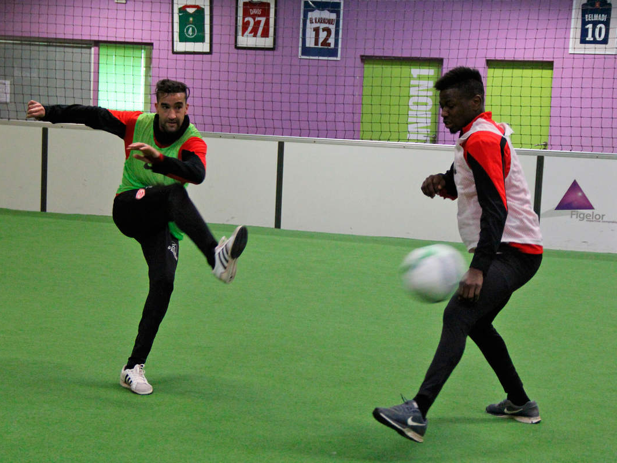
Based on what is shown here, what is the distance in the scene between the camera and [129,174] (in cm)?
349

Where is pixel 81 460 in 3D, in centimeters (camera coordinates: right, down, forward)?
(-75, 75, 254)

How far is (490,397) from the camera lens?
3430mm

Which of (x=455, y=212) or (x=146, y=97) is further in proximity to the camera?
(x=146, y=97)

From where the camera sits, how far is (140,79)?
12605 millimetres

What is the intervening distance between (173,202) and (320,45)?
9119 mm

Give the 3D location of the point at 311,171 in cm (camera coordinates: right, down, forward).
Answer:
(4, -67, 861)

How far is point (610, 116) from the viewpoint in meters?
11.1

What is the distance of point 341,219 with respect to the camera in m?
8.64

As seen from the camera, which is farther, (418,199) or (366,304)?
(418,199)

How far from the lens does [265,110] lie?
11.7m

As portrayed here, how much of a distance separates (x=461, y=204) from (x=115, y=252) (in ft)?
15.2

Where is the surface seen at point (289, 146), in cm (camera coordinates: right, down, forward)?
(-21, -95, 863)

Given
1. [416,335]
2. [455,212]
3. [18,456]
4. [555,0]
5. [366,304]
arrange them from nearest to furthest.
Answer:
[18,456], [416,335], [366,304], [455,212], [555,0]

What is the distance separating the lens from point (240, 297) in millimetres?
5291

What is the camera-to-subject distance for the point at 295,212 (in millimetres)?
8688

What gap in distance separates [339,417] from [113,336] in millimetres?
1635

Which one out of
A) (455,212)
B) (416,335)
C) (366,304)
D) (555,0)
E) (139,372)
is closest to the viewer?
(139,372)

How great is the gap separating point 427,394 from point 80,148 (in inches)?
286

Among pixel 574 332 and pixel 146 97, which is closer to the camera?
pixel 574 332

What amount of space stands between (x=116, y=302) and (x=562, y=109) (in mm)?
8326

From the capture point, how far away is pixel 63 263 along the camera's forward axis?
623 centimetres

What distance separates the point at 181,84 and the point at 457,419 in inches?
72.0
